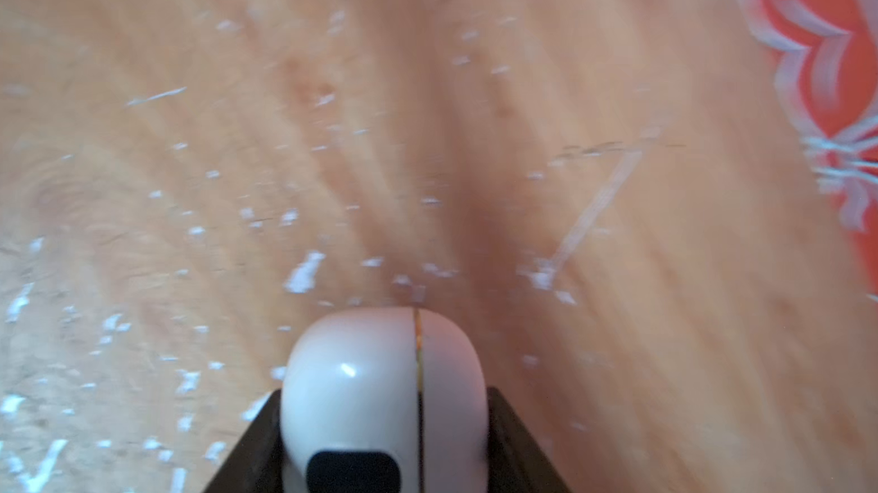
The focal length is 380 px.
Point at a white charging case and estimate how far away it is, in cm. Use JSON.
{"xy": [385, 466], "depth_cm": 7.2}
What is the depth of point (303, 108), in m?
0.180
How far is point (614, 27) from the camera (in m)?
0.278
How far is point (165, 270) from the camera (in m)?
0.151
